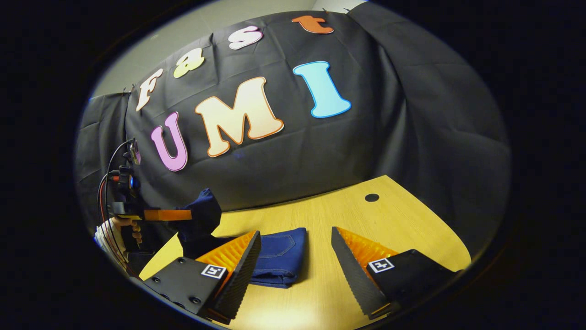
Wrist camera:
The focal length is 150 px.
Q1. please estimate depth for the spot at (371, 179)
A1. 61.0 centimeters

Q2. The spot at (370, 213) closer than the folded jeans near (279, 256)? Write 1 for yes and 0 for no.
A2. 0

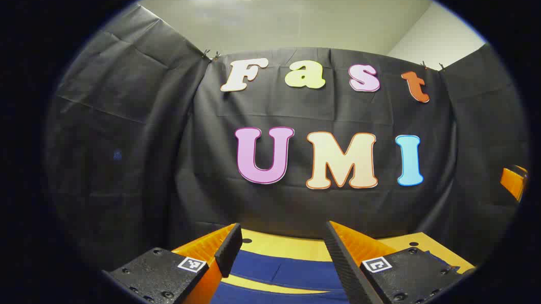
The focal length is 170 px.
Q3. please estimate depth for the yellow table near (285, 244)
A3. 65.2 centimeters

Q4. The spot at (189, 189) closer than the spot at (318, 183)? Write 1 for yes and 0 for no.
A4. 0

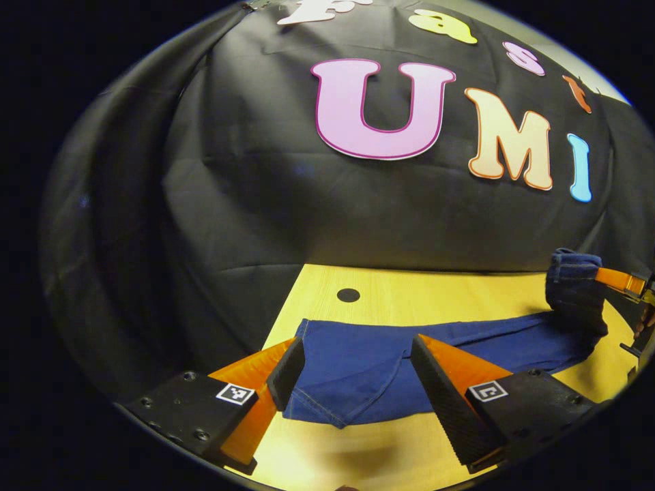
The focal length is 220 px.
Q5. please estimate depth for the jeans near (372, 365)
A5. 29.8 centimeters

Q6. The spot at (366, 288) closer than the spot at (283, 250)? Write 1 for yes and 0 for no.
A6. 1

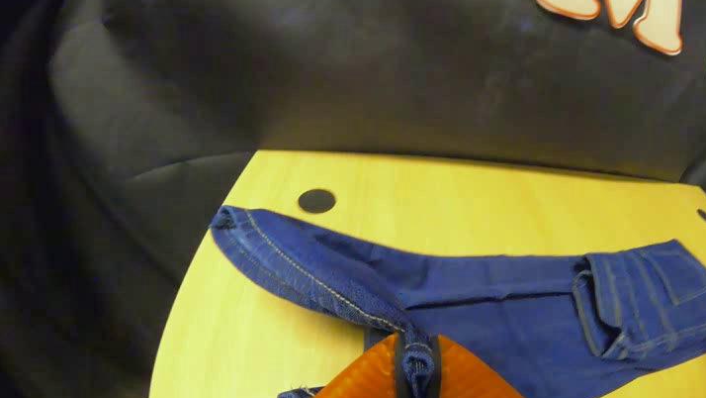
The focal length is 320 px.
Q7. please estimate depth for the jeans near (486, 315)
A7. 28.3 centimeters

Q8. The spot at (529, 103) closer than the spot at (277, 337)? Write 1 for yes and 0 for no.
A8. 0

